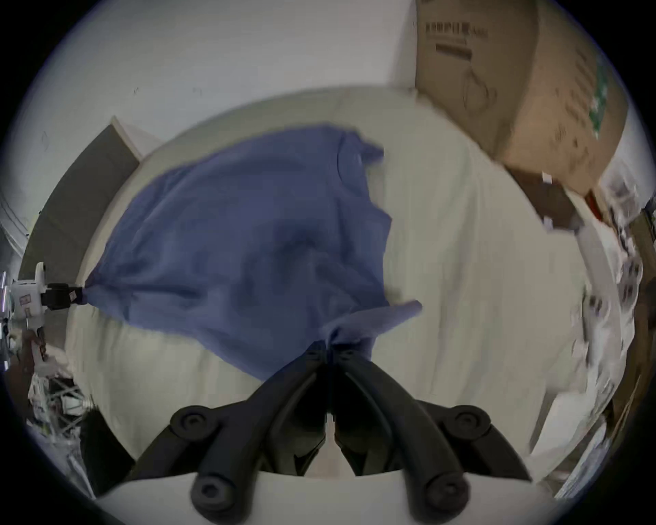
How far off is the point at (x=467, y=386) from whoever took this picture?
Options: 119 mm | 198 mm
119 mm
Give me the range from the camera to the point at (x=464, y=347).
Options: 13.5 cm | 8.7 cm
13.5 cm
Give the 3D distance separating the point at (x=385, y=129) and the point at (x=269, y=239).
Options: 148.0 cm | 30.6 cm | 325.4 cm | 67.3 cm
30.6 cm
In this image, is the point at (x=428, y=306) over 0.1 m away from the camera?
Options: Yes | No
Yes
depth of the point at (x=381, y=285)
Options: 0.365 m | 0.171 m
0.171 m
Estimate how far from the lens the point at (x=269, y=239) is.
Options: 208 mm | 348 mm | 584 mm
208 mm
